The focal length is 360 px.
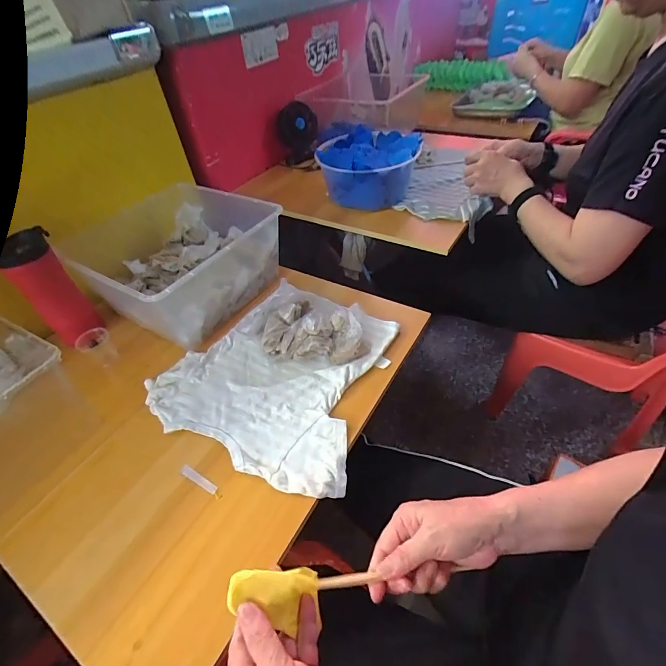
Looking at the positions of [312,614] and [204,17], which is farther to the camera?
[204,17]

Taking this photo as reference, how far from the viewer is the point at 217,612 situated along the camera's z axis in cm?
36.5

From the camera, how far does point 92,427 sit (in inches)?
21.16

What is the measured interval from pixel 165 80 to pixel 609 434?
1.347m

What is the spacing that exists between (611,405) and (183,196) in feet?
4.038

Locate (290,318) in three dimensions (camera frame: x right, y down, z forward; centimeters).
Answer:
(-6.9, -2.3, 59.2)

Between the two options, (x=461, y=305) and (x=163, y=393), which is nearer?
(x=163, y=393)

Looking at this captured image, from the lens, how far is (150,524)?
0.424m

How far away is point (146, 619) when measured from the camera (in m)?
0.362

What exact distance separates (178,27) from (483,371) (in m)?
1.147

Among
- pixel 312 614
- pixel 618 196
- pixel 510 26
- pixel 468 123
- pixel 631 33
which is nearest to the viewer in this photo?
pixel 312 614

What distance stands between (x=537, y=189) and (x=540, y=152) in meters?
0.180

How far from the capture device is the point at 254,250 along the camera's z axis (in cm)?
69.2

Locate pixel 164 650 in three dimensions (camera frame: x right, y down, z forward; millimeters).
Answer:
(-160, 302, 346)

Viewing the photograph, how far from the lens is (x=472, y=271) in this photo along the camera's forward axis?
2.875 ft

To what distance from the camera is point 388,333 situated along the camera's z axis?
0.599 m

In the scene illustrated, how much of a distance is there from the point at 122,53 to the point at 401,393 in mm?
1018

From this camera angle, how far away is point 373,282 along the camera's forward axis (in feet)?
3.292

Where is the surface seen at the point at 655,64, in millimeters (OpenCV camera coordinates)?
(440, -366, 497)

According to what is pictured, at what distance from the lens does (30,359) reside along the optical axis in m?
0.590

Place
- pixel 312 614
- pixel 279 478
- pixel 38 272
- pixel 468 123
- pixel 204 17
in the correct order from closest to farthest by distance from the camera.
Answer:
pixel 312 614, pixel 279 478, pixel 38 272, pixel 204 17, pixel 468 123

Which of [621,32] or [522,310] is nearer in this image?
[522,310]
